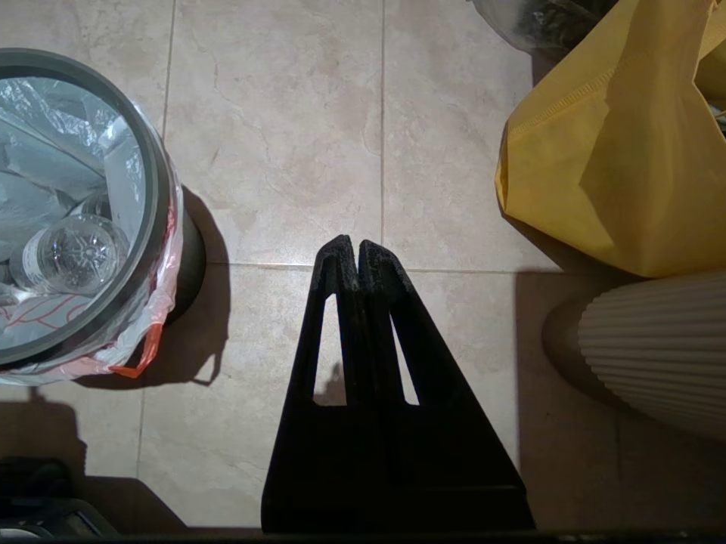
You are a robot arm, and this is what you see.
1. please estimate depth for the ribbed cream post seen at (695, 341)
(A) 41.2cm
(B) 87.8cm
(A) 41.2cm
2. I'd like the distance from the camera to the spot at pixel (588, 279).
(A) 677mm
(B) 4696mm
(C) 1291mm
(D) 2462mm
(A) 677mm
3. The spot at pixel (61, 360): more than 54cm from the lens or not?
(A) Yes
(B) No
(B) No
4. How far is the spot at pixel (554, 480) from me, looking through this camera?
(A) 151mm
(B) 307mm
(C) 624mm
(C) 624mm
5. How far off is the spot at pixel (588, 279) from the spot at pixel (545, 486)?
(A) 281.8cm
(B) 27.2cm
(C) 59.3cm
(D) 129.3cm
(B) 27.2cm
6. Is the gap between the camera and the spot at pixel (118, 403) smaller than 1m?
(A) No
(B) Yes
(B) Yes
